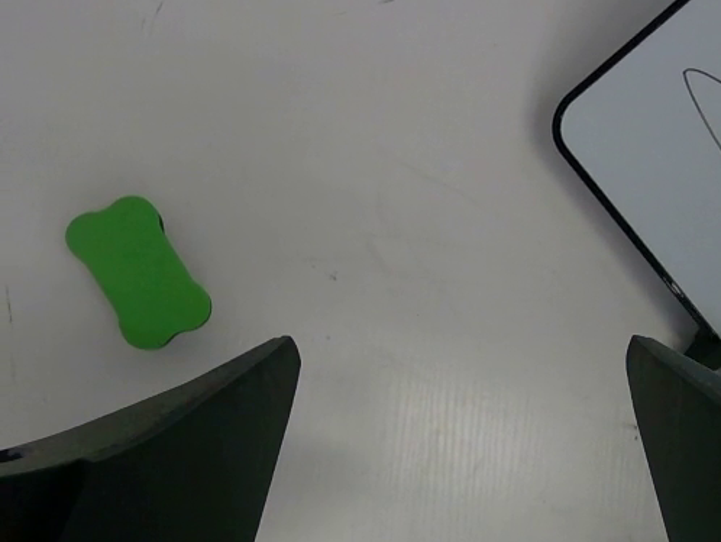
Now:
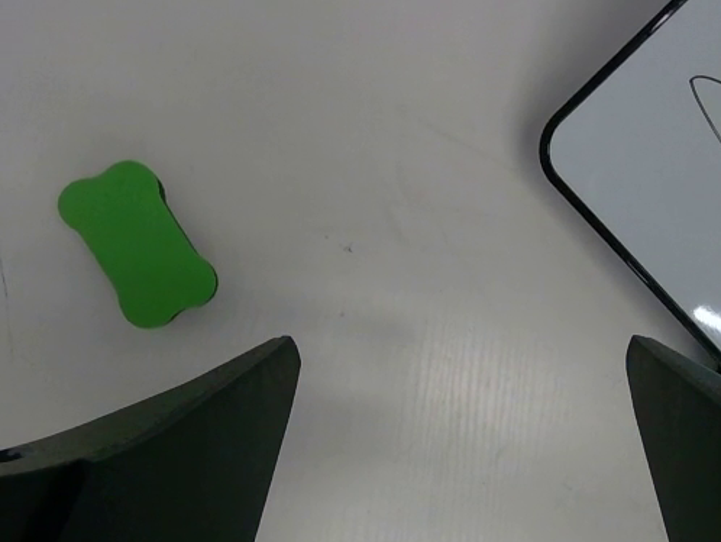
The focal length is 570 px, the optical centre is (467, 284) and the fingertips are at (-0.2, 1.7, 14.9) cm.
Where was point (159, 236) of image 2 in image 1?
[158, 263]
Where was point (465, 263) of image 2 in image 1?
[442, 289]
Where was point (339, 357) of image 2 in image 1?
[324, 379]
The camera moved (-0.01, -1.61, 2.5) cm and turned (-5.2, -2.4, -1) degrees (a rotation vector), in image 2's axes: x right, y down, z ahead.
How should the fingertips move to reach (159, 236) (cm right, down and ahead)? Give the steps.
Same point in image 1: (158, 263)
Lens distortion: small
Without the rotation = (158, 263) rotated by (5.2, 2.4, 1) degrees = (187, 207)
Disparity in y = 207 - 236 = -29 px
Pixels from centre = 207 - 284 = -77 px
Depth = (focal length · move down - pixels from centre · move ahead) / disparity = (570 · (-1.61) - (-77) · 2.5) / (-29) = (-917.7 - (-192.5)) / (-29) = -725.2 / (-29) = 25.0 cm
Right of the camera = (x - centre x) · depth / focal length = (159 - 467) · 25.0 / 570 = -13.5 cm
Down from the camera = (y - centre y) · depth / focal length = (236 - 284) · 25.0 / 570 = -2.1 cm
From the fingertips = (right, down, depth) - fingertips = (-13.5, -2.1, 25.0) - (-0.2, 1.7, 14.9) = (-13.3, -3.8, 10.1) cm
Would the fingertips close on that exact spot? no
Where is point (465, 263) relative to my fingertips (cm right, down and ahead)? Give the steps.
Same point in image 1: (442, 289)
Lens distortion: small
Without the rotation = (442, 289) rotated by (5.2, 2.4, 1) degrees = (466, 237)
Disparity in y = 237 - 263 = -26 px
Pixels from centre = 237 - 284 = -47 px
Depth = (focal length · move down - pixels from centre · move ahead) / disparity = (570 · (-1.61) - (-47) · 2.5) / (-26) = (-917.7 - (-117.5)) / (-26) = -800.2 / (-26) = 30.8 cm
Right of the camera = (x - centre x) · depth / focal length = (465 - 467) · 30.8 / 570 = -0.1 cm
Down from the camera = (y - centre y) · depth / focal length = (263 - 284) · 30.8 / 570 = -1.1 cm
From the fingertips = (right, down, depth) - fingertips = (-0.1, -1.1, 30.8) - (-0.2, 1.7, 14.9) = (0.1, -2.8, 15.9) cm
Would the fingertips close on that exact spot? no
